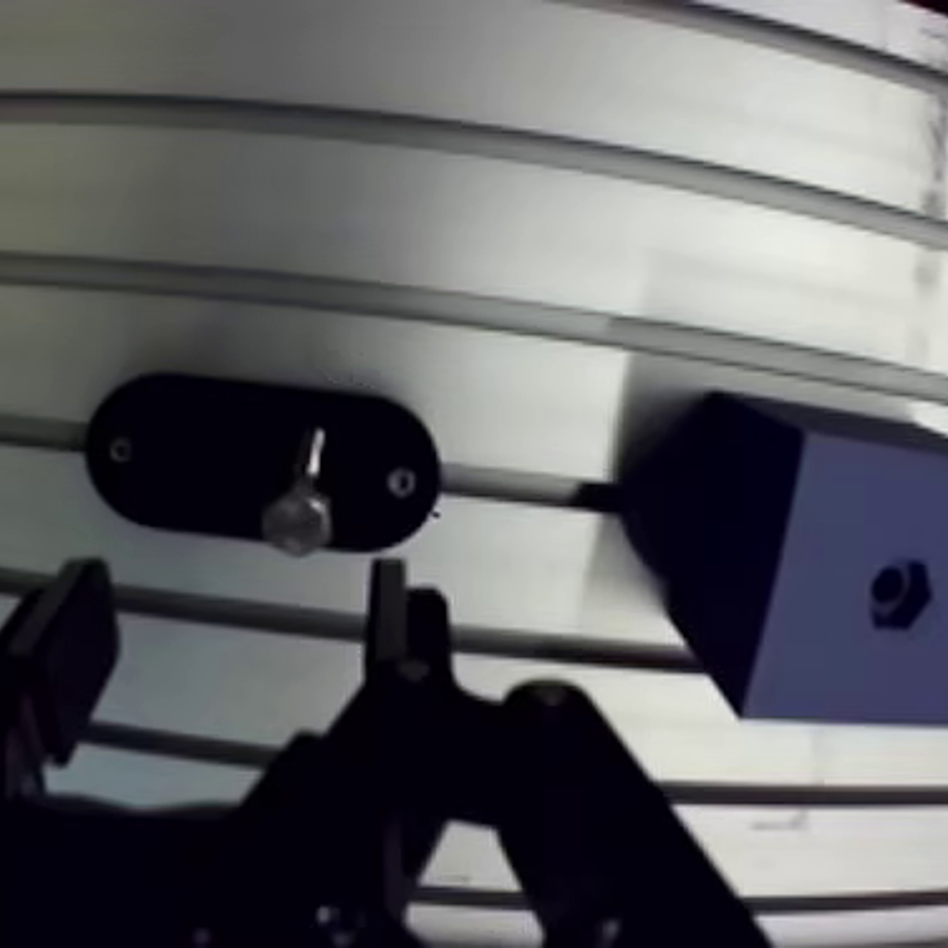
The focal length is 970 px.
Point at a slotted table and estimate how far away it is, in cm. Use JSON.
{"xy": [329, 238], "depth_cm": 26.8}
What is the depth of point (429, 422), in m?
0.283
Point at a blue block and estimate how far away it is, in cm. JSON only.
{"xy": [787, 543], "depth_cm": 21.8}
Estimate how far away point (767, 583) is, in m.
0.223
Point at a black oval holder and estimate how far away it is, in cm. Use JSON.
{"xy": [182, 455], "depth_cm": 27.2}
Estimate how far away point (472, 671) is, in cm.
30.2
